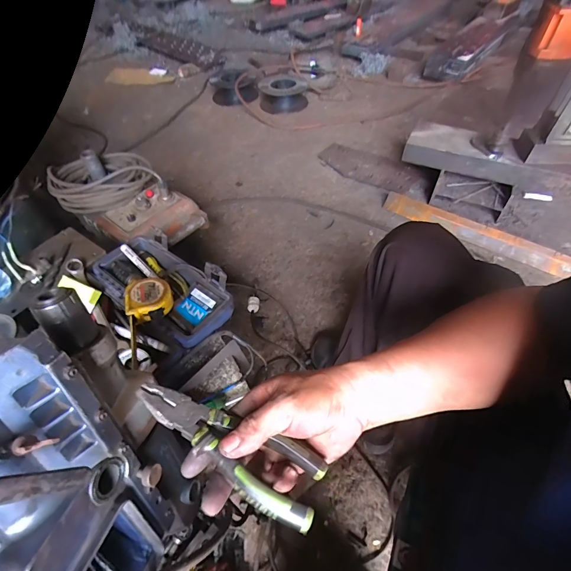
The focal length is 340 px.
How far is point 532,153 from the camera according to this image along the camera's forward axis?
1037 mm

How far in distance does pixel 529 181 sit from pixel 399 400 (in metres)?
1.11

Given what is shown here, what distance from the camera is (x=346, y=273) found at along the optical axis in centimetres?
107.1

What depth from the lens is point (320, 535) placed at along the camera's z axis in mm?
678

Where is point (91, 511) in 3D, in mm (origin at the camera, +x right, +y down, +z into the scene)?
(-157, 183, 274)

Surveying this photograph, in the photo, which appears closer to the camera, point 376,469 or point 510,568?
point 510,568

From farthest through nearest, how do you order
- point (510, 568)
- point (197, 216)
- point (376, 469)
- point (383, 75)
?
point (383, 75) → point (197, 216) → point (376, 469) → point (510, 568)

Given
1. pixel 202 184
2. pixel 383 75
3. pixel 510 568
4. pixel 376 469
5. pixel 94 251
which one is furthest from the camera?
pixel 383 75

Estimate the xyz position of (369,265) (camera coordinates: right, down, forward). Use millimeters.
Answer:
(131, -31, 525)

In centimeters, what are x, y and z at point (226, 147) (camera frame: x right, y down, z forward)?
(-25.5, -59.8, 146.5)

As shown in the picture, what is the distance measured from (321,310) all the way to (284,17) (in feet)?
7.57

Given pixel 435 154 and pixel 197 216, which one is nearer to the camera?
pixel 197 216

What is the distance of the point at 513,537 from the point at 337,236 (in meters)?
0.99

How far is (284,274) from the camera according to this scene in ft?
3.53

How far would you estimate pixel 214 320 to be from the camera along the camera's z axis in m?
0.57

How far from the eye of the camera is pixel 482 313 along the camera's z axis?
1.078ft

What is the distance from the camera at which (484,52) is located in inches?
63.49

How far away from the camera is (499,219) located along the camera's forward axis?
3.876 feet

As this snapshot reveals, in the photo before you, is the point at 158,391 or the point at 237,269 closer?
the point at 158,391

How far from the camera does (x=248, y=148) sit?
59.22 inches

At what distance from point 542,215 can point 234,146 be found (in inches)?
48.23

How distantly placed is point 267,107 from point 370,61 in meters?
0.65

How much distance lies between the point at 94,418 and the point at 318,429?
18.3 centimetres
